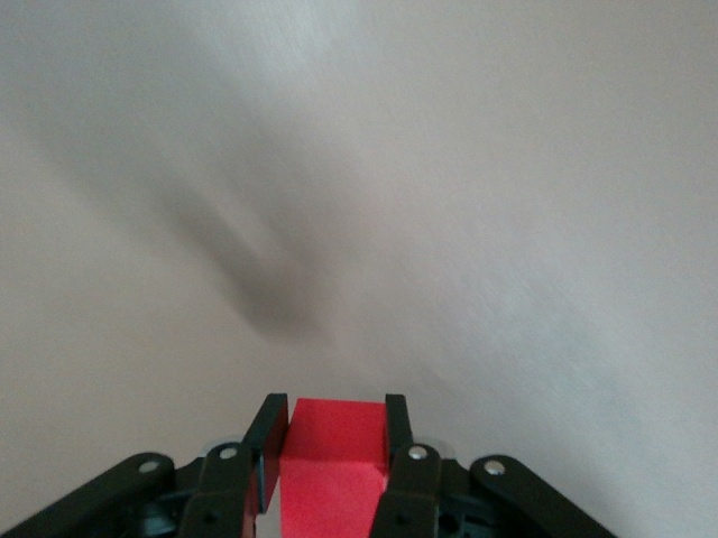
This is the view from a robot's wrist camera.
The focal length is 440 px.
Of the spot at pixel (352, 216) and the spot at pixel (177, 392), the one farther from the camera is the spot at pixel (177, 392).
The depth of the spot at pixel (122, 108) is 21 cm.
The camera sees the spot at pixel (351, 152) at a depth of 20 cm.
